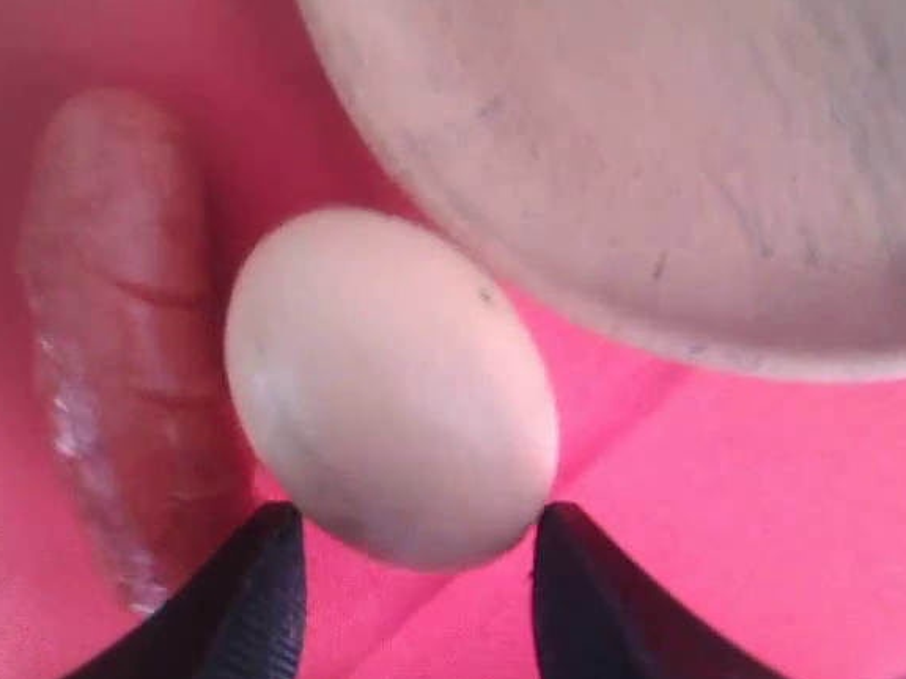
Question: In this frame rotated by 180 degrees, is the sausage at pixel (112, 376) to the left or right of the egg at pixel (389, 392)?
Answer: right

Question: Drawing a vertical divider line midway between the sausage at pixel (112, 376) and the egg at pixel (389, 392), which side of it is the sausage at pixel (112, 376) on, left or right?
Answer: left

